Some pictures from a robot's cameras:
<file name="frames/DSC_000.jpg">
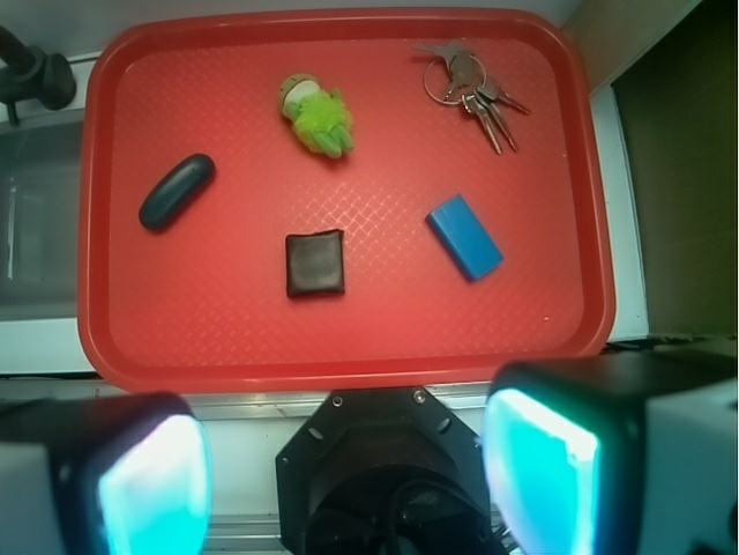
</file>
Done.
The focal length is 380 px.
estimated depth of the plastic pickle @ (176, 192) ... 0.28 meters
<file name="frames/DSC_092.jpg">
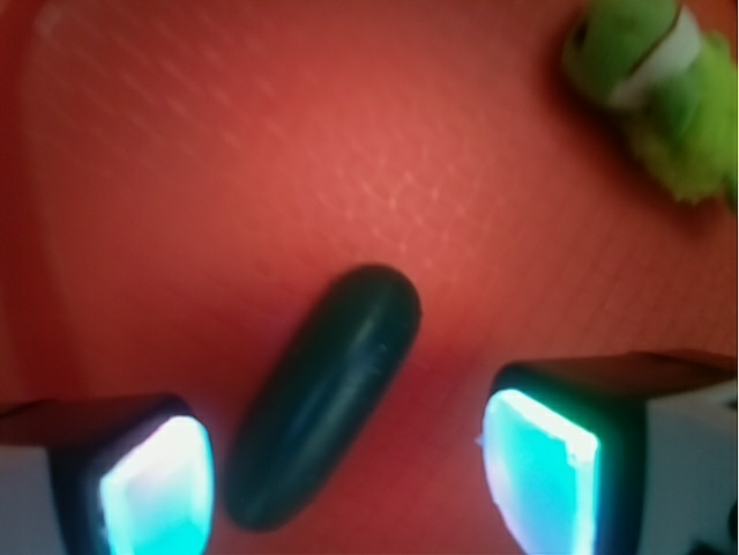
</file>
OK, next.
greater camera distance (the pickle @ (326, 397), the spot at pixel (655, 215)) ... the spot at pixel (655, 215)
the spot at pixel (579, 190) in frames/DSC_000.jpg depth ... 0.30 meters
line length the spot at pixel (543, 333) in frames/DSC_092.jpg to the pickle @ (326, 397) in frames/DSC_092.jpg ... 0.06 meters
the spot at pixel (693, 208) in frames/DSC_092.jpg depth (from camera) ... 0.11 meters
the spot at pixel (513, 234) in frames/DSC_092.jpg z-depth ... 0.10 meters
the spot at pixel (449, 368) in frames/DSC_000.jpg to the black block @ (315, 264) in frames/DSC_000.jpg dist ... 0.12 meters
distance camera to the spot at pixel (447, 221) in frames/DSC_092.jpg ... 0.10 meters
